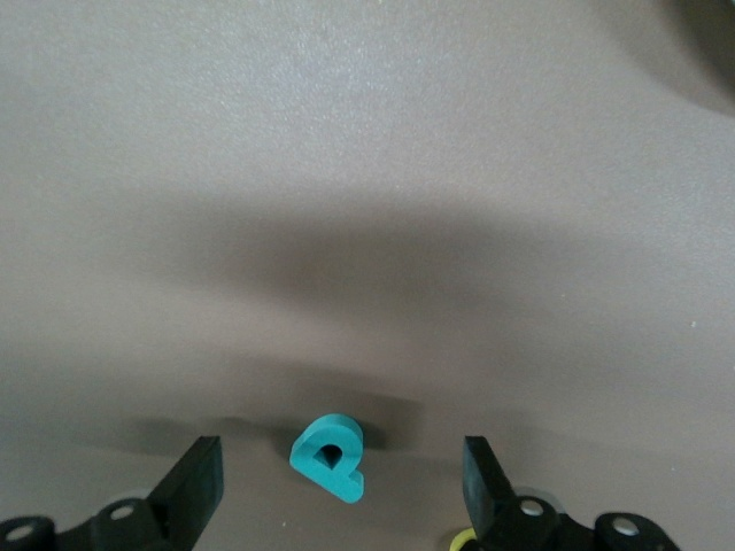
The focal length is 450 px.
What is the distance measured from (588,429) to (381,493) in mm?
83

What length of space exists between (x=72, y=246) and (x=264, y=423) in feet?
0.288

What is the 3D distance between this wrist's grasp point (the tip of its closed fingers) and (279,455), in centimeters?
2.4

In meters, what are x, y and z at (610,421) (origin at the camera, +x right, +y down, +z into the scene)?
(0.091, 0.054, 0.167)

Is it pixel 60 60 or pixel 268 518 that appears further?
pixel 268 518

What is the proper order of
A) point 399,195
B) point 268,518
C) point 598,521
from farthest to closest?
point 268,518 → point 399,195 → point 598,521

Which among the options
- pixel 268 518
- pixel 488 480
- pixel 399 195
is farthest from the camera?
pixel 268 518

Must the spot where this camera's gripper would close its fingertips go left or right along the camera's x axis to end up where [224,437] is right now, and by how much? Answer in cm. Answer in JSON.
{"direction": "left", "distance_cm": 4.3}

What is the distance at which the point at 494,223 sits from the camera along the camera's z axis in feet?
0.480

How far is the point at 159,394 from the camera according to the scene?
0.516 feet

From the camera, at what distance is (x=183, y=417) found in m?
0.160

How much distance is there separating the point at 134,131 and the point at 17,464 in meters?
0.130

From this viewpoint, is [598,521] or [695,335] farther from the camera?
[695,335]

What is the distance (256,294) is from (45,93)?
86 mm

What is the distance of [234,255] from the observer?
14.6cm

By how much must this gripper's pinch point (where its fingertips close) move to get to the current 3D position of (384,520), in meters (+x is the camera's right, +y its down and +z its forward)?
(0.016, 0.033, 0.011)

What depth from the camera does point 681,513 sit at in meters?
0.180

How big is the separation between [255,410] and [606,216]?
139 millimetres

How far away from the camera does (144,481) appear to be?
0.166 meters

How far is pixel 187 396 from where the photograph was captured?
0.158 meters

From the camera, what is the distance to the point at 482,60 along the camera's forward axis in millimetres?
133

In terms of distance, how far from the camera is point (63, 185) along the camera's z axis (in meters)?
0.138

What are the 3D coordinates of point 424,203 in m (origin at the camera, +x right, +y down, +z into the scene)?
(0.017, -0.025, 0.144)

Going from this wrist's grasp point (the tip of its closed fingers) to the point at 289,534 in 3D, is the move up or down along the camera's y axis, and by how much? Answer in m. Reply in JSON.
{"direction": "down", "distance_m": 0.038}

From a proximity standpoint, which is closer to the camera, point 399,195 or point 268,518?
point 399,195

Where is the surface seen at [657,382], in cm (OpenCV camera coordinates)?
(10.6, 3.8, 16.4)

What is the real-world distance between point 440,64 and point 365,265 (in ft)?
0.216
